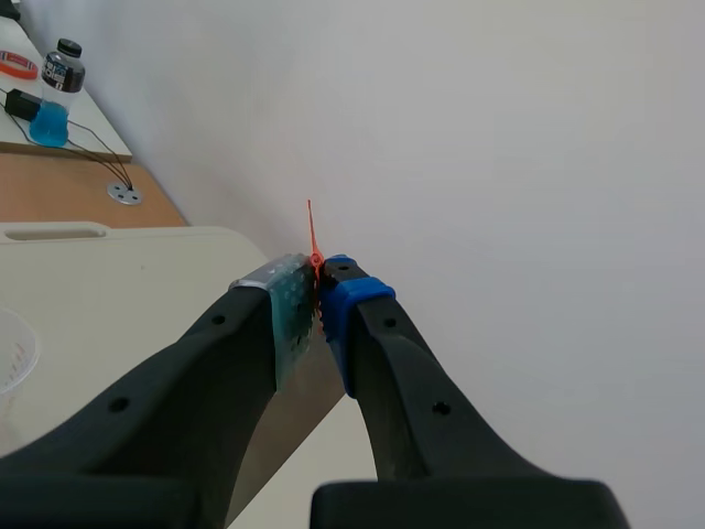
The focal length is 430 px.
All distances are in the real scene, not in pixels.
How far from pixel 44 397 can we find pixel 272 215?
540mm

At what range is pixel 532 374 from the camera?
0.616 m

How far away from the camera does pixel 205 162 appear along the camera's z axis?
944mm

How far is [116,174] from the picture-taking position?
991 millimetres

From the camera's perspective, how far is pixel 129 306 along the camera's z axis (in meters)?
0.484

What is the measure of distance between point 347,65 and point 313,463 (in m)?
0.601

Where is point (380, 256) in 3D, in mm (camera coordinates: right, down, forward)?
(36, -10, 729)

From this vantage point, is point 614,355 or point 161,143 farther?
point 161,143

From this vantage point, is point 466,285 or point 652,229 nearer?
point 652,229

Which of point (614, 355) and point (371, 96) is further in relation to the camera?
point (371, 96)

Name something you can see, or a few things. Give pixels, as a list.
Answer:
- orange handle (314, 256)

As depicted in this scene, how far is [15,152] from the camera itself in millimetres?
873

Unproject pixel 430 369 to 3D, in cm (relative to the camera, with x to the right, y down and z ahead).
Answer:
(1.2, 1.9, 7.5)

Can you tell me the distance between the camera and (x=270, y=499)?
1.349 ft

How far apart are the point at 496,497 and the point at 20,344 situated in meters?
0.380

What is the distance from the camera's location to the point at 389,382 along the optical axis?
75 millimetres

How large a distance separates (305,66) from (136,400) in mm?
791

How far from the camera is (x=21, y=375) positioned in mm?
312
